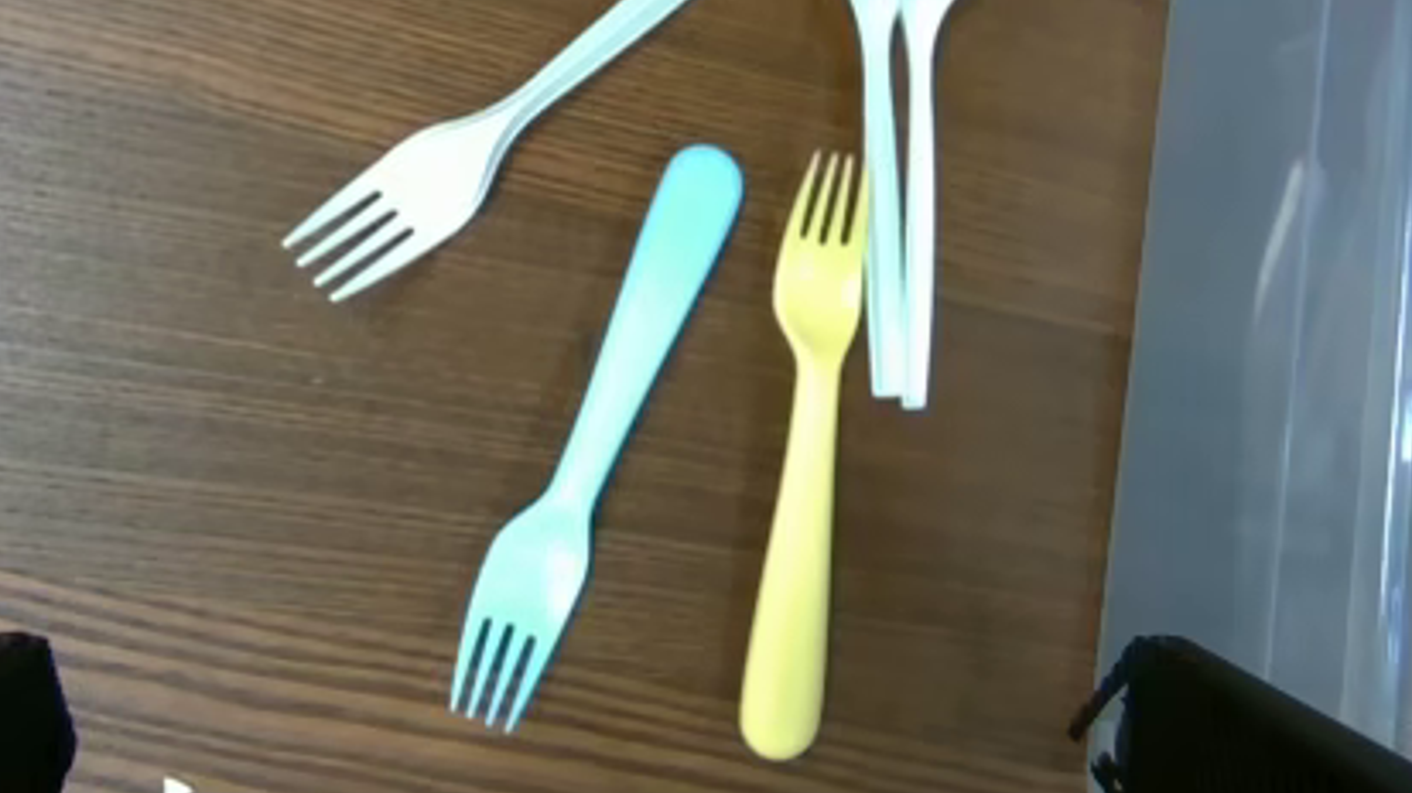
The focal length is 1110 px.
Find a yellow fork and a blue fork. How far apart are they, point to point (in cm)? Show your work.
Yellow fork: pixel (818, 258), depth ≈ 30.5 cm
Blue fork: pixel (531, 582), depth ≈ 27.9 cm
Gap in the image plane ≈ 11.3 cm
Depth gap = 30.5 - 27.9 = 2.6 cm
Total distance = sqrt(gap in the image plane^2 + depth gap^2) = sqrt(11.3^2 + 2.6^2) = 11.6 cm
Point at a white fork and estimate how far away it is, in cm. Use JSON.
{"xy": [415, 193], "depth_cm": 28.6}
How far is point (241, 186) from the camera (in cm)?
28.0
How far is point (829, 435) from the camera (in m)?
0.30
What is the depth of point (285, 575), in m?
0.27
